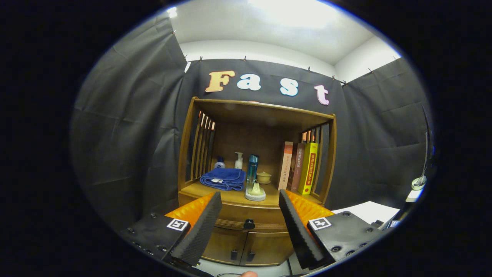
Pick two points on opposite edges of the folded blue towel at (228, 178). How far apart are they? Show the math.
Physical size ≈ 19.4 cm
Edge pixels: (201, 176), (244, 180)
Size in the image = √((244 - 201)² + (180 - 176)²) = 43 px
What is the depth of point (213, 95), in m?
1.096
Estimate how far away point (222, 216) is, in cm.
38.2
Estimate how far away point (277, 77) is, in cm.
119.1
